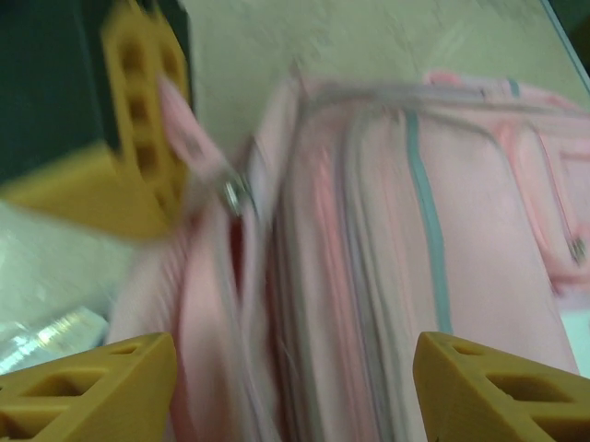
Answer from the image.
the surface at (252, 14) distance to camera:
13.6 inches
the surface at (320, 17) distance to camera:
14.6 inches
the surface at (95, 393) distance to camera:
2.5 inches
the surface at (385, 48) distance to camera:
15.0 inches
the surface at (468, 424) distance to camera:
2.6 inches
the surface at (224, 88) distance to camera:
11.9 inches
